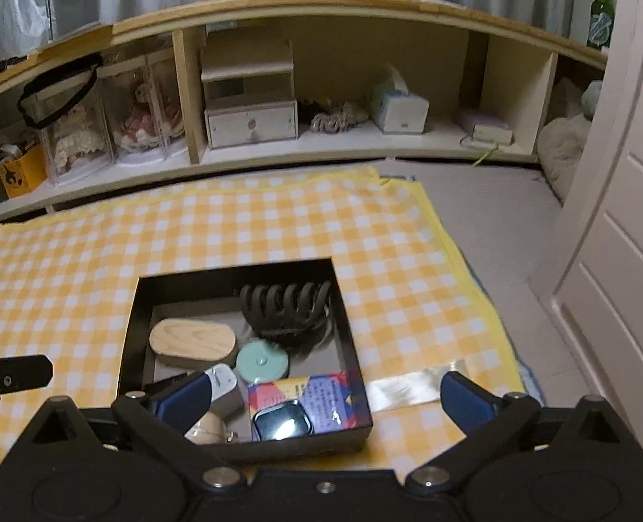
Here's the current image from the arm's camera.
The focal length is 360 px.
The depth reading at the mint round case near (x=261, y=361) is 33 cm.
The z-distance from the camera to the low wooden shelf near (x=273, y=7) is 44 cm.
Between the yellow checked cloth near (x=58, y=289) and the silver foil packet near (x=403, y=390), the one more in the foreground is the silver foil packet.
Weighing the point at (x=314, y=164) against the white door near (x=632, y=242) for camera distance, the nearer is the white door near (x=632, y=242).
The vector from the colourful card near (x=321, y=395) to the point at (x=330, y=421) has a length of 3 cm.
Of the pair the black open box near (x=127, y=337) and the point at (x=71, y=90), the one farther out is the point at (x=71, y=90).
